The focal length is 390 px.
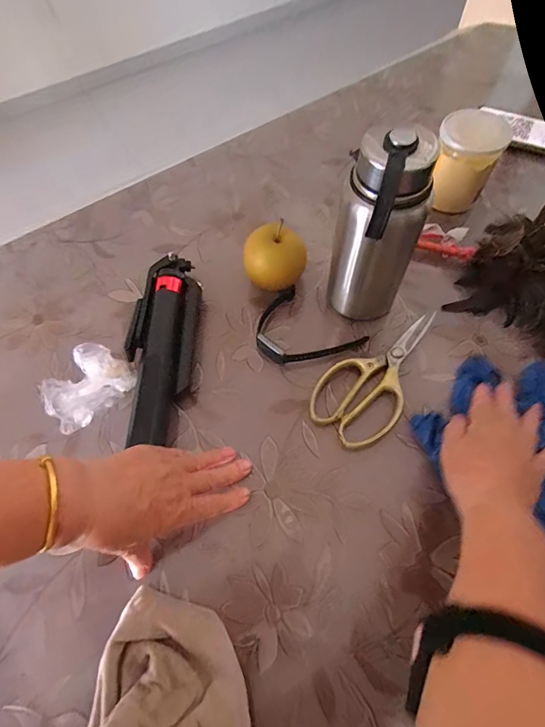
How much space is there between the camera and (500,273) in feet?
1.65

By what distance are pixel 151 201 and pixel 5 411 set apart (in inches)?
14.23

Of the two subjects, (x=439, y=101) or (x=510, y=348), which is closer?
(x=510, y=348)

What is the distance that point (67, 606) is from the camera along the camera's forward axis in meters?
0.38

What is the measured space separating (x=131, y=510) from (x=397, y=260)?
1.152 ft

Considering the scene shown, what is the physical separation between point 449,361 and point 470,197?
256 mm

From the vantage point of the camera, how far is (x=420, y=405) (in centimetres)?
44.2

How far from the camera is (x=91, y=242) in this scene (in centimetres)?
56.9

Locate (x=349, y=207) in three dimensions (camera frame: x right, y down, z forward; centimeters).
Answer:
(7.6, -15.4, 38.7)

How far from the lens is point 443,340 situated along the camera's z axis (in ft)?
1.60

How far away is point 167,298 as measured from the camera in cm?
48.4

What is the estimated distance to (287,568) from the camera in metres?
0.39

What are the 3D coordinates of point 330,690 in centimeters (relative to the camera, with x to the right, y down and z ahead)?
(5.1, 28.3, 34.0)

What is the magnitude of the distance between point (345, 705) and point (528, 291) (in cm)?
48.6

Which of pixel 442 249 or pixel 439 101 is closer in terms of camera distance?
pixel 442 249

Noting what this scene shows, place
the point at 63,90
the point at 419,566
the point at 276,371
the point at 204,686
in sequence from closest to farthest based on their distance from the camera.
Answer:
the point at 204,686
the point at 419,566
the point at 276,371
the point at 63,90

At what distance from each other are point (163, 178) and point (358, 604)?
63.5 cm

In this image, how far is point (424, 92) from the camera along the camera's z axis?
2.343 feet

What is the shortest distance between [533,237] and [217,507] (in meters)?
0.49

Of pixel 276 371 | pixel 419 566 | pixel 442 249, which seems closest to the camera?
pixel 419 566

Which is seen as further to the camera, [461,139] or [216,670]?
[461,139]

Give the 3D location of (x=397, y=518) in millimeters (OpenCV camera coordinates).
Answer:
(126, 157, 396)

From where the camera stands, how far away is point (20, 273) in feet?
1.83
